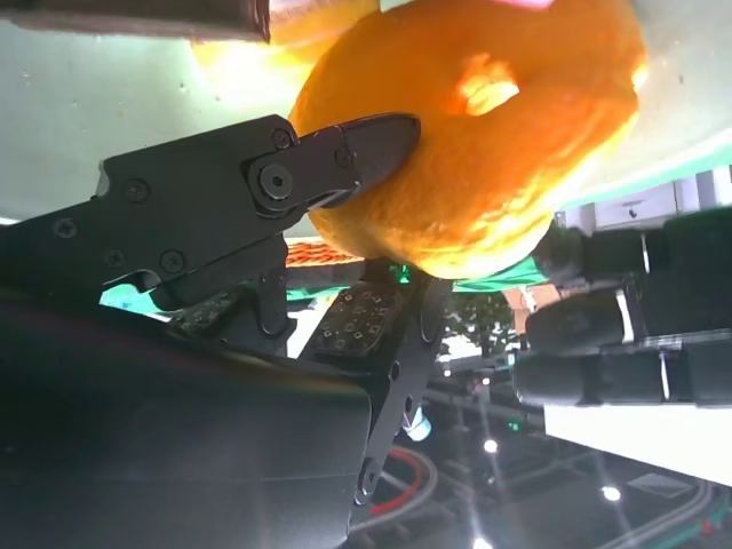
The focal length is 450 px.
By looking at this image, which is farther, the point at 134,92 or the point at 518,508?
the point at 518,508

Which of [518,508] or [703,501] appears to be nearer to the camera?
[703,501]

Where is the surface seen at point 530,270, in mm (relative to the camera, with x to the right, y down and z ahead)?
(421, -7, 1183)

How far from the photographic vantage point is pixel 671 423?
215.4 cm

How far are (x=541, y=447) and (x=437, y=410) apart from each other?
148.1cm

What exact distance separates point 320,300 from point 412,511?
15.252ft

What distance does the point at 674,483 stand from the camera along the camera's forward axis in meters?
4.121

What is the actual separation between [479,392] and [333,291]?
232.25 inches

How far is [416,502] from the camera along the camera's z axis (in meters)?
5.090

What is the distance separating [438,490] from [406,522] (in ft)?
2.357

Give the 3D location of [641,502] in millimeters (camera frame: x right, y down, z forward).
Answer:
(2621, 2235, 4283)

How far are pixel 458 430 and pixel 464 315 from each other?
8.467 feet

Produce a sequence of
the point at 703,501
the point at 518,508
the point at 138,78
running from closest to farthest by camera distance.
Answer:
the point at 138,78 → the point at 703,501 → the point at 518,508

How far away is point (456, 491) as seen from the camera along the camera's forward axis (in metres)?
5.173

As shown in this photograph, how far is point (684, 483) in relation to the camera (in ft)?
13.259

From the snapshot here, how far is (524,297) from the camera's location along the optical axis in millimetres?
2335

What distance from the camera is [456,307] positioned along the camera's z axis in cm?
476.5

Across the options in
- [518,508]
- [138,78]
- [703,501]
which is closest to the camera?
[138,78]

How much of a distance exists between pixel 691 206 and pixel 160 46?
2.091 metres

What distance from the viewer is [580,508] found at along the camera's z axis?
435.1 cm

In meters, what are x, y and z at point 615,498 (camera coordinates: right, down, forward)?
(2.454, 2.262, 4.424)

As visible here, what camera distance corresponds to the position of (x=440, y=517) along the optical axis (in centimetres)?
467.0
